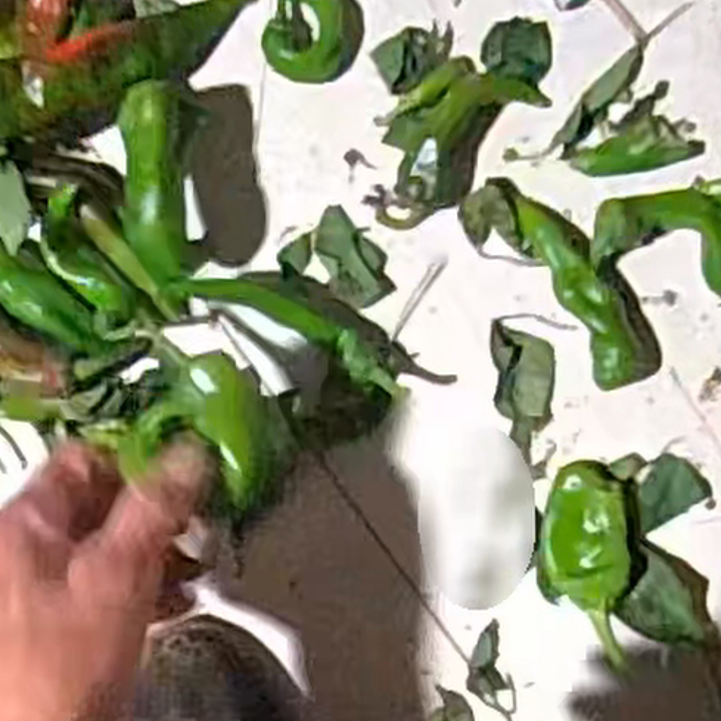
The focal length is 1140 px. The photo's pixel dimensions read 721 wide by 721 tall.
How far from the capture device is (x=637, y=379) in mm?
478

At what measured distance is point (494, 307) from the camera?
48.1 centimetres

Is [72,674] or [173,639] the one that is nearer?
[72,674]

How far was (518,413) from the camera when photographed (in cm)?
48.0

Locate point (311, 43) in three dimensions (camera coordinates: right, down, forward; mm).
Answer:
(-20, -127, 473)

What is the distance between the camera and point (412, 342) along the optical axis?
483 millimetres

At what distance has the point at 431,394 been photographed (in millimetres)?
483

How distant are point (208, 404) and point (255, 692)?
0.145m

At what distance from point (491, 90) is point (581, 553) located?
19.1 centimetres

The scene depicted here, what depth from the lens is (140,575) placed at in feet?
1.187

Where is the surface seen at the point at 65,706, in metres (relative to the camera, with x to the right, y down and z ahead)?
(-0.088, 0.103, 0.330)

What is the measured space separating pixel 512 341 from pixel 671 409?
72 mm

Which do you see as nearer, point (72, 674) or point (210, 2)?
point (72, 674)

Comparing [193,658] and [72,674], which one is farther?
[193,658]

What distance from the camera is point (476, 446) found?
0.483 meters

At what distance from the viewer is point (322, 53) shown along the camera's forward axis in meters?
0.474

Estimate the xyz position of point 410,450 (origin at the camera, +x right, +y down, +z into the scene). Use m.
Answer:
(0.021, 0.039, 0.485)

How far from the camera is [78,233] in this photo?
0.470 meters

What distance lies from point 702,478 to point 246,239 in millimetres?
215

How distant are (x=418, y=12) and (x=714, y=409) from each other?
7.99 inches

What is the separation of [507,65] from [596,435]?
0.154 metres
